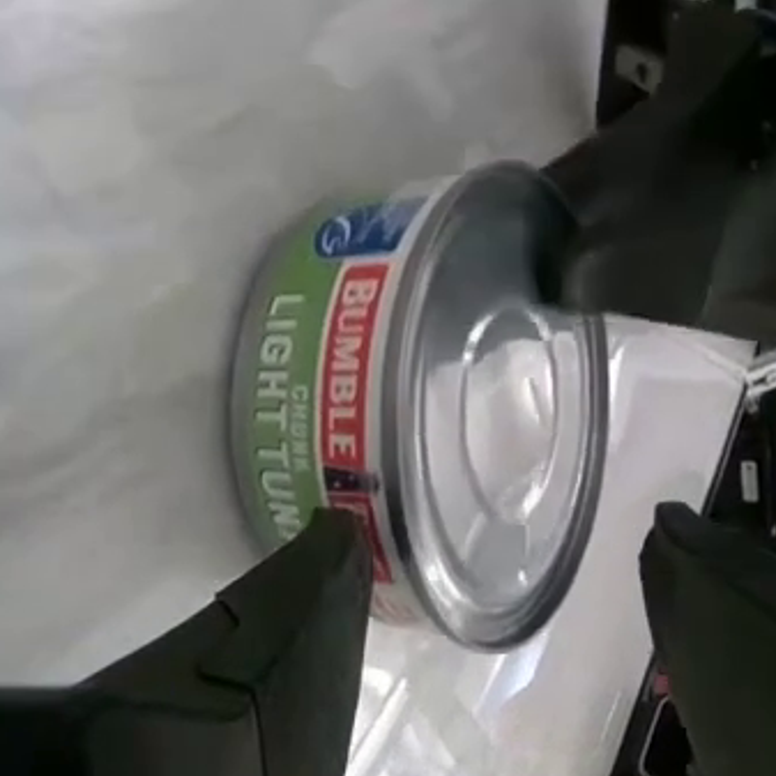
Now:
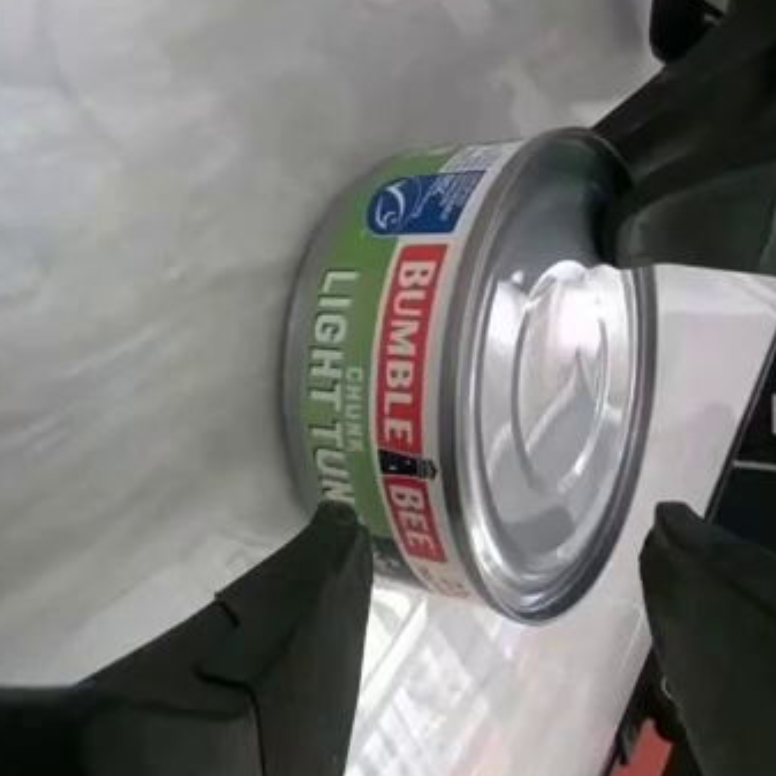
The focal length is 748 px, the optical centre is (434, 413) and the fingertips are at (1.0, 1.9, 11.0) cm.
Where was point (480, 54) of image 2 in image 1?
[432, 111]
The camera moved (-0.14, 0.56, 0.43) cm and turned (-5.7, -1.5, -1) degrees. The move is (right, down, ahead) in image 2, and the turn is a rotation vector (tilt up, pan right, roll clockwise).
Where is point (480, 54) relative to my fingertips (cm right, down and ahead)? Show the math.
Same point in image 1: (432, 111)
Lens distortion: too large to triangulate
Estimated depth ~ 14.6 cm
Right of the camera = (x - centre x) * depth / focal length = (480 - 434) * 14.6 / 748 = 0.9 cm
Down from the camera = (y - centre y) * depth / focal length = (54 - 413) * 14.6 / 748 = -7.0 cm
From the fingertips = (right, down, depth) - fingertips = (0.9, -7.0, 14.6) - (1.0, 1.9, 11.0) = (-0.1, -8.9, 3.6) cm
Between the fingers? no
